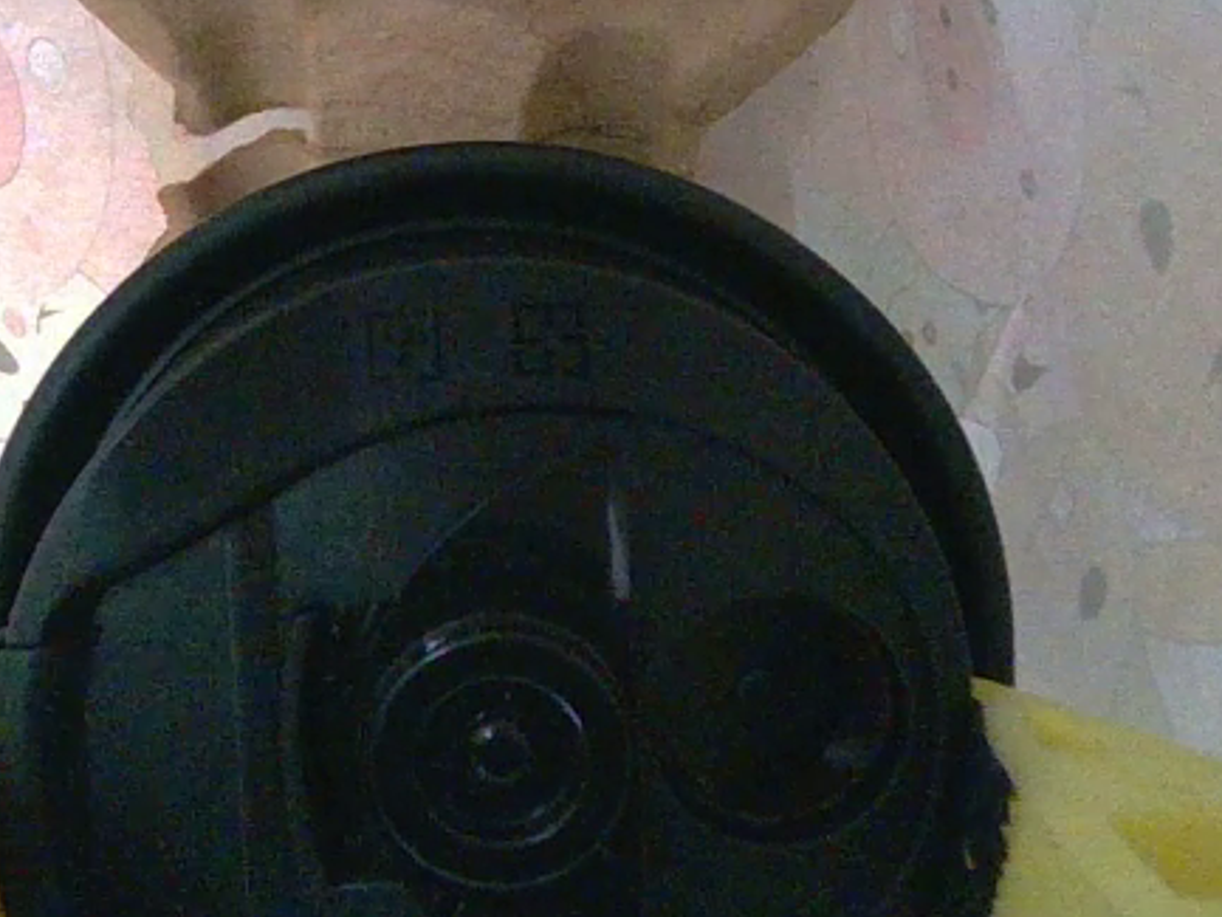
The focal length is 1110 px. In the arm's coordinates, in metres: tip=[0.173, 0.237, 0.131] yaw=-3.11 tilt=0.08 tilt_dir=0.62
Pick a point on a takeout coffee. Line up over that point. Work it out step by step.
Takeout coffee: at (495, 610)
Going straight down, the gripper lands at: (484, 749)
Error right in the image ≈ 0.001 m
Error up in the image ≈ 0.023 m
Image right, in the arm's axes = (cos(yaw), sin(yaw)) = (cos(-3.11), sin(-3.11)) = (-1.000, -0.032)
Image up, in the arm's axes = (-sin(yaw), cos(yaw)) = (0.032, -1.000)
Move = error right · image right + error up · image up = 0.001 · (-1.000, -0.032) + 0.023 · (0.032, -1.000) = (0.000, -0.023) m
Goal = tip + move = (0.173, 0.237) + (0.000, -0.023) = (0.173, 0.214) m
Length of the move = √(0.000² + (-0.023)²) = 0.023 m
Lined up before the move (within 0.02 m)? 0.023 ≥ 0.02, so no
